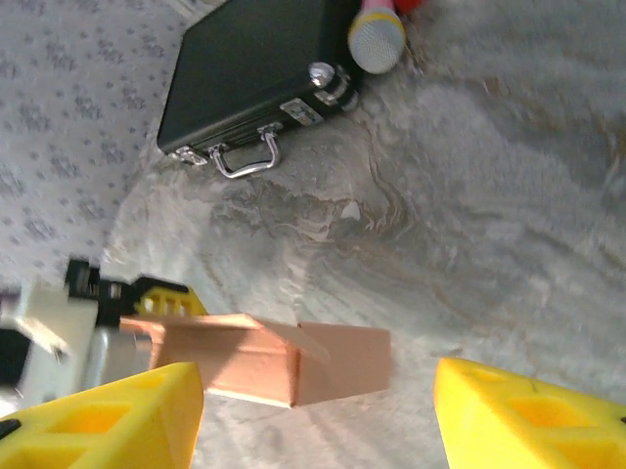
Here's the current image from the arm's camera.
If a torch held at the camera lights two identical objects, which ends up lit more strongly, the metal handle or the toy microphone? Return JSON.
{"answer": "the toy microphone"}
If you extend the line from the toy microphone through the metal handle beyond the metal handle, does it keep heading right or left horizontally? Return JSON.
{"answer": "left"}
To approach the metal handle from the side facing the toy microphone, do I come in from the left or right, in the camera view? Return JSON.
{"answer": "right"}
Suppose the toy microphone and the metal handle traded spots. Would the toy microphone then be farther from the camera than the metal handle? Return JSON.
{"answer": "yes"}
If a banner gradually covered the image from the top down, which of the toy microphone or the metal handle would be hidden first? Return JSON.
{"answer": "the toy microphone"}
